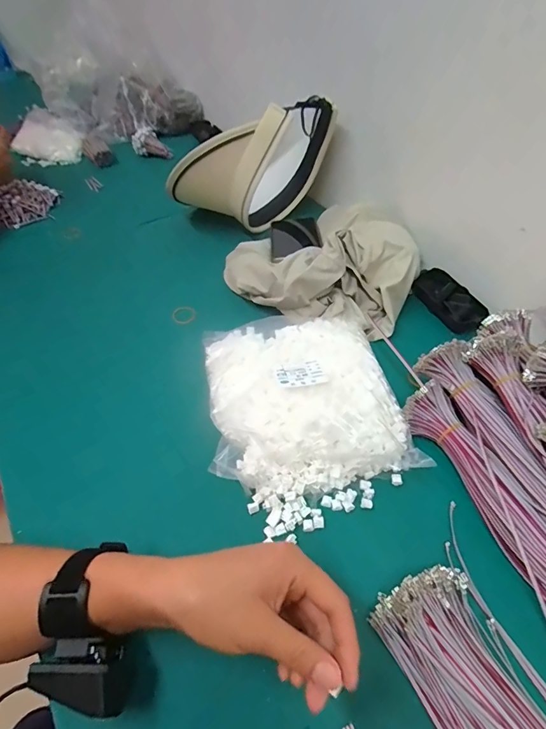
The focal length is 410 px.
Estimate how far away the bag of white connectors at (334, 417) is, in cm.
43.1
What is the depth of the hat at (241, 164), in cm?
63.1
